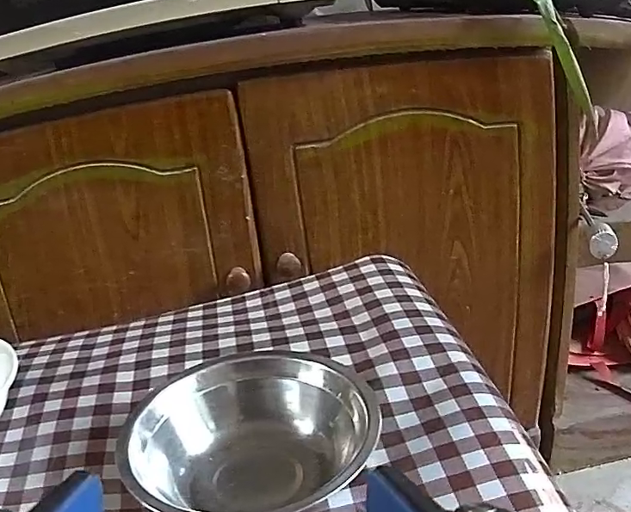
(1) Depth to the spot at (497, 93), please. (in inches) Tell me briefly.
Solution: In this image, the depth of the spot at (497, 93) is roughly 27.5 inches.
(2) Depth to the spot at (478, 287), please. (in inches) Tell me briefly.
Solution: In this image, the depth of the spot at (478, 287) is roughly 30.9 inches.
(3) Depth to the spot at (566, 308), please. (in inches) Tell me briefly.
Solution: In this image, the depth of the spot at (566, 308) is roughly 32.9 inches.
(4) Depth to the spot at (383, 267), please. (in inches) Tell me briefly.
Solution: In this image, the depth of the spot at (383, 267) is roughly 26.2 inches.
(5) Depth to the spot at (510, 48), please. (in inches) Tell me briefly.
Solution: In this image, the depth of the spot at (510, 48) is roughly 26.8 inches.
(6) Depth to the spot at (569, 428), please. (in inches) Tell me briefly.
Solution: In this image, the depth of the spot at (569, 428) is roughly 36.2 inches.
